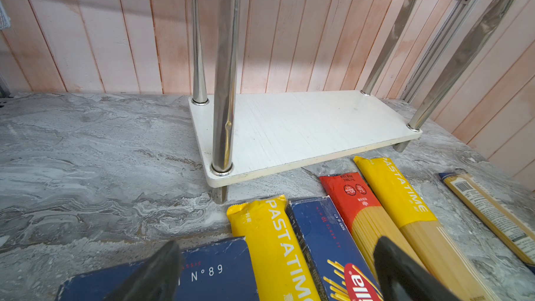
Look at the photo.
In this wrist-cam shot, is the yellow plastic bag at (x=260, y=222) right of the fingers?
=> no
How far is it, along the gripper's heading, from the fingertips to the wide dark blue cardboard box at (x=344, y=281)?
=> 6.5 centimetres
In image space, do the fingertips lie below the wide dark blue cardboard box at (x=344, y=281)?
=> no
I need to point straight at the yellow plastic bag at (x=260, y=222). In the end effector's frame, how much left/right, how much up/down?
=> left by 2.0 centimetres, down by 12.0 centimetres
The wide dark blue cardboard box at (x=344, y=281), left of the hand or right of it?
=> right
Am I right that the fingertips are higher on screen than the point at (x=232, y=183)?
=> no
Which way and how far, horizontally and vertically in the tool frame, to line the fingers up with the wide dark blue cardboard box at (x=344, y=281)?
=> right by 7.6 centimetres, down by 14.2 centimetres
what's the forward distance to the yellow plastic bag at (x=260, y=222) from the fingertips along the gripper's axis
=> 12.2 centimetres
